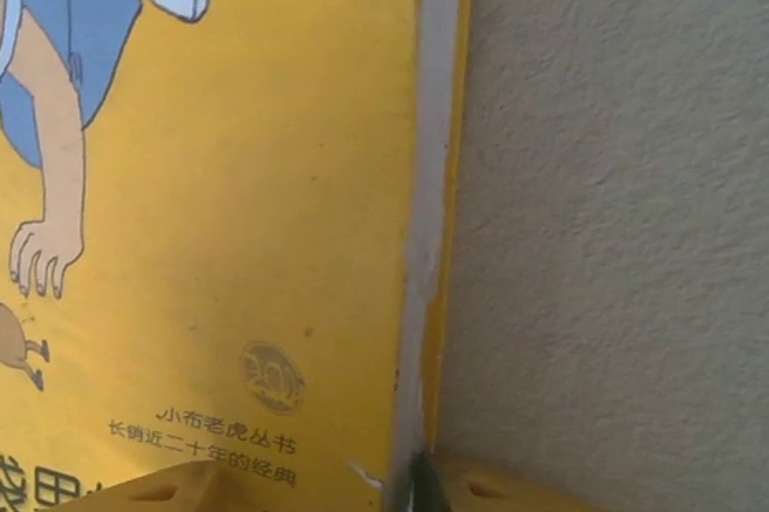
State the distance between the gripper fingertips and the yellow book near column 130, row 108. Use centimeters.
6.2 centimeters
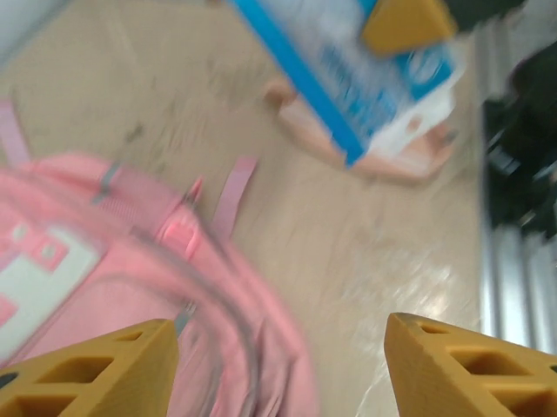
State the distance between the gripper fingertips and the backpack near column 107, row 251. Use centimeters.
26.1 centimeters
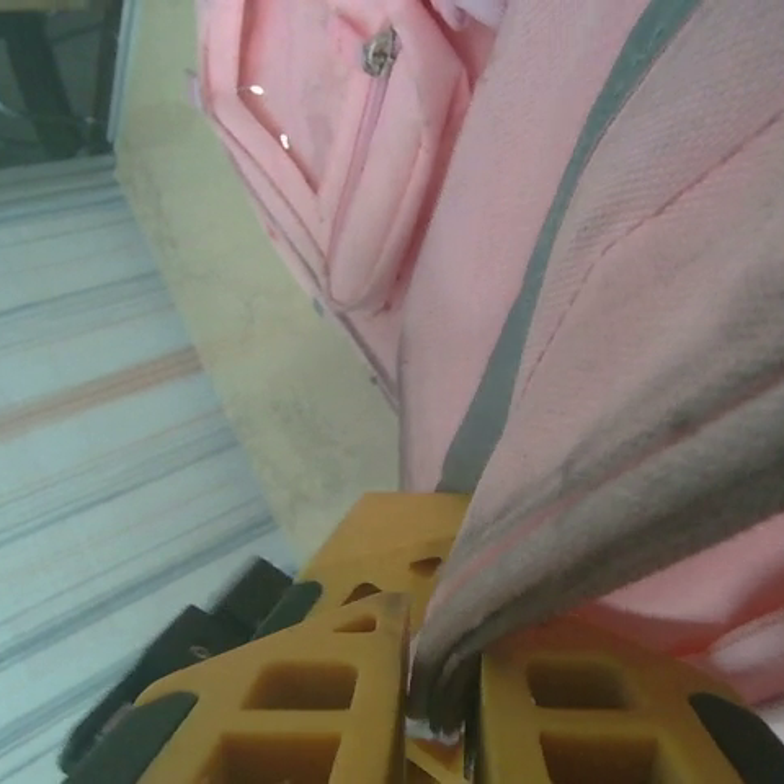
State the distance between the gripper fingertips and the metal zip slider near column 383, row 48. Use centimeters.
17.2 centimeters
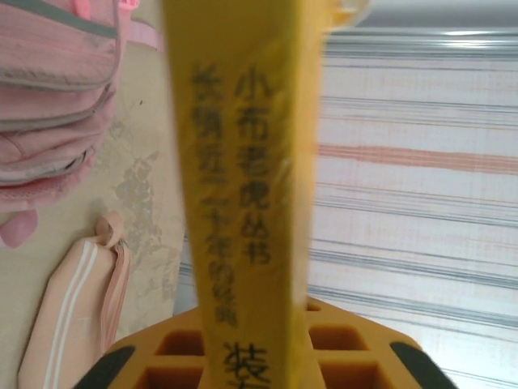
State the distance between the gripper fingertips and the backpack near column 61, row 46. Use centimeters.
26.6 centimeters
